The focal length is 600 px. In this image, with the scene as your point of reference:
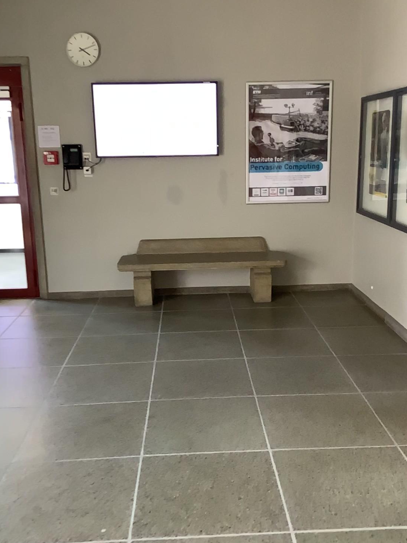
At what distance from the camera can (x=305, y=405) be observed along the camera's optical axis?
370cm

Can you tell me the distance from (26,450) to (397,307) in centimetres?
308

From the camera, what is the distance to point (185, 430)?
3.43 m

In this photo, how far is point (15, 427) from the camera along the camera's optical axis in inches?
139

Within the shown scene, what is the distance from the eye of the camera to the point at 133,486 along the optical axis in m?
2.90

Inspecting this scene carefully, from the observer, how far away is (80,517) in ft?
8.81

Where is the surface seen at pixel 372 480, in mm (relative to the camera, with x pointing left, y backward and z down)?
(-817, -2882, 1008)

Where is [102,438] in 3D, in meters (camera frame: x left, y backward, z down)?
(0.57, -3.37, 0.94)

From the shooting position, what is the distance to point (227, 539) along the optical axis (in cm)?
249

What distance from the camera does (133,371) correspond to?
4301 millimetres

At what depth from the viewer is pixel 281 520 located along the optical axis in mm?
2609

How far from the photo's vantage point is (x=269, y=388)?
3957 mm

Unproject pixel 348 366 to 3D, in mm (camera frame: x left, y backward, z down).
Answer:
(-1037, -4283, 680)
